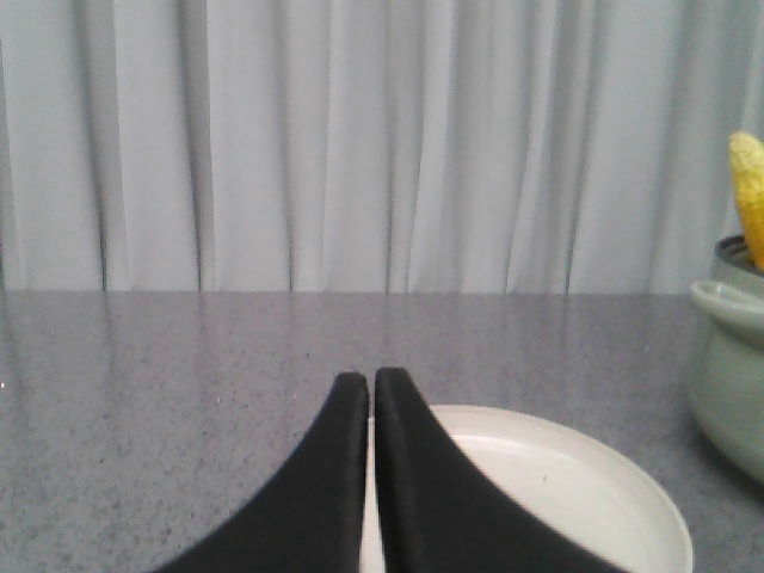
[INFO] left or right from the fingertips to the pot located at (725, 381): right
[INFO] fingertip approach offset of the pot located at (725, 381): 20.6 cm
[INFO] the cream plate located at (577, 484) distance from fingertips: 27.7 cm
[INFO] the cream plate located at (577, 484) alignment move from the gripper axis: right by 12.5 cm; down by 17.7 cm
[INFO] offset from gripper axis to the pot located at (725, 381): right by 22.1 cm; down by 13.0 cm
